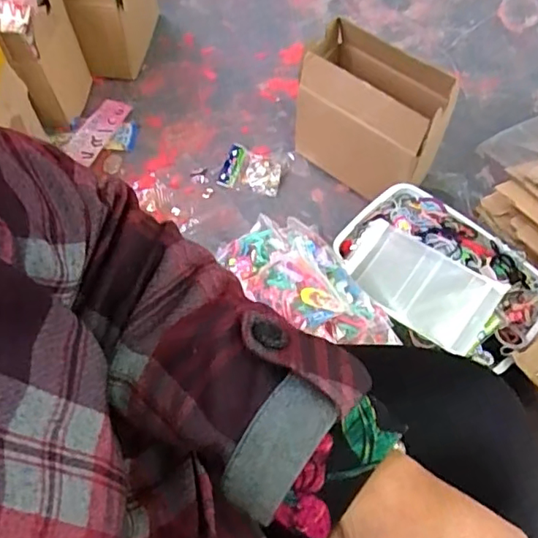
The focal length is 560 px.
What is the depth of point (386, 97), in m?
0.859
